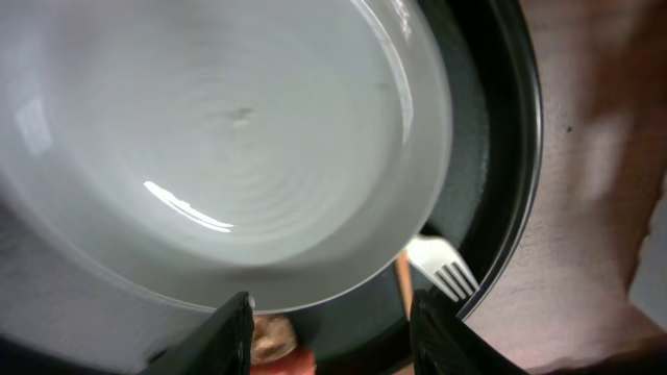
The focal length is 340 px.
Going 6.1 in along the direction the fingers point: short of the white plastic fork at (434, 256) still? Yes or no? No.
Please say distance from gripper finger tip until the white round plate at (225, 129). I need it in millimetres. About 99 mm.
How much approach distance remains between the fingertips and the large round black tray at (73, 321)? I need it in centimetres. About 8.9 cm.
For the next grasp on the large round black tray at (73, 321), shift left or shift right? Left.
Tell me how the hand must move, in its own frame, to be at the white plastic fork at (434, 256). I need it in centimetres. 6.1 cm to the right, 5.6 cm down, 9.6 cm forward.
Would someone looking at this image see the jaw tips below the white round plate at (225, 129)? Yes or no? Yes.
